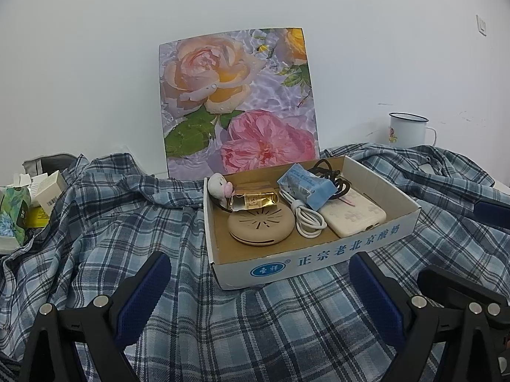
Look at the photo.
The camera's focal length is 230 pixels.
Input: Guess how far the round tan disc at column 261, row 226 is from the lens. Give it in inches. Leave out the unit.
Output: 10.2
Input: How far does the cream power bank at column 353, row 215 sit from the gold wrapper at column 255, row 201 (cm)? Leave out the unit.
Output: 12.2
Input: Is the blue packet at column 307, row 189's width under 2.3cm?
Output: no
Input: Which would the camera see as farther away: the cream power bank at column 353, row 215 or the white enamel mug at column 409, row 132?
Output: white enamel mug
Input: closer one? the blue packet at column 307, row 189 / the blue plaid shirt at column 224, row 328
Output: blue plaid shirt
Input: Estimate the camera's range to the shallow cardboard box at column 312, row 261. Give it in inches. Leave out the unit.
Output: 8.0
